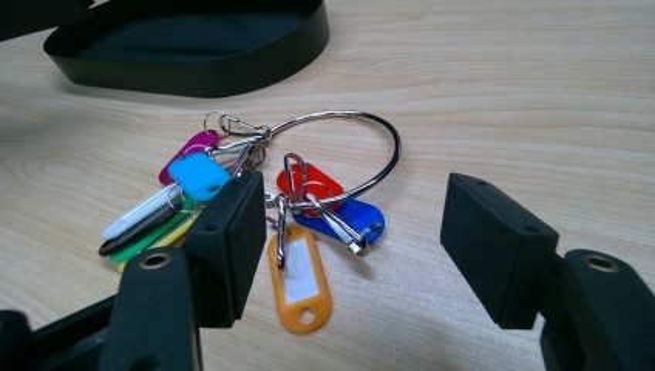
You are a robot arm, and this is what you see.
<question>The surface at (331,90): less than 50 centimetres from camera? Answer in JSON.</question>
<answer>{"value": true}</answer>
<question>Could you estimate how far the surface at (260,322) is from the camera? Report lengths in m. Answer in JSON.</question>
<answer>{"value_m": 0.133}</answer>
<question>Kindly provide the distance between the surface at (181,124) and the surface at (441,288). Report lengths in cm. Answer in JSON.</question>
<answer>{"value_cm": 20.1}</answer>
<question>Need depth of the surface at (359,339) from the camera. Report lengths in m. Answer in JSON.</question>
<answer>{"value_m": 0.122}</answer>
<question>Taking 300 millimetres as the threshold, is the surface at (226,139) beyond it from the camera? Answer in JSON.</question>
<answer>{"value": false}</answer>
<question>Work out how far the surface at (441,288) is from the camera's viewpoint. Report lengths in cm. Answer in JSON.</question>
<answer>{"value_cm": 12.9}</answer>
